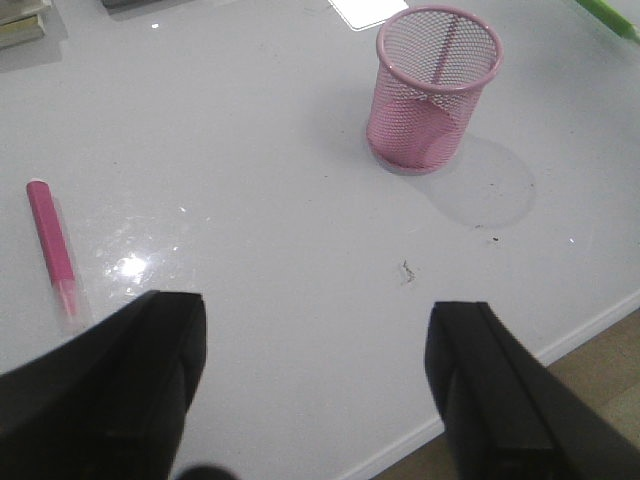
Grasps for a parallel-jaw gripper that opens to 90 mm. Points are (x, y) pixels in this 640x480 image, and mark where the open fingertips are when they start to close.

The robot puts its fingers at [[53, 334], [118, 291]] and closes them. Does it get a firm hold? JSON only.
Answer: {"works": false, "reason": "misses"}

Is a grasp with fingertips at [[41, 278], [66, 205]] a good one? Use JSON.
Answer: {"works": false, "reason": "slips"}

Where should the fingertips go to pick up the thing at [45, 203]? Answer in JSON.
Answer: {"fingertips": [[27, 250], [80, 230]]}

